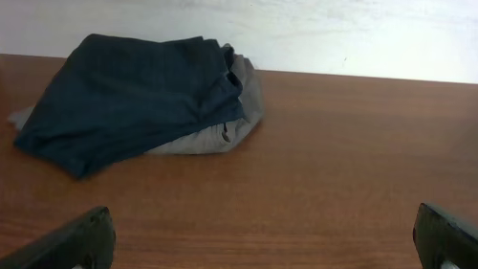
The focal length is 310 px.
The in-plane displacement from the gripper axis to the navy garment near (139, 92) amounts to 16.4 cm to the left and 8.1 cm down.
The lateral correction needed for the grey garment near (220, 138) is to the left.
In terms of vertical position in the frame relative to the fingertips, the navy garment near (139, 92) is further up.
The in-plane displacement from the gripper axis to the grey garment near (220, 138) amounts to 5.5 cm to the left and 11.8 cm down.
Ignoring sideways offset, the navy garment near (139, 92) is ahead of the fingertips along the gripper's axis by 29.8 cm.
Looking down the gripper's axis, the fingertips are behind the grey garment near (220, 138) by 24.7 cm.
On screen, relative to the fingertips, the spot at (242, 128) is higher.
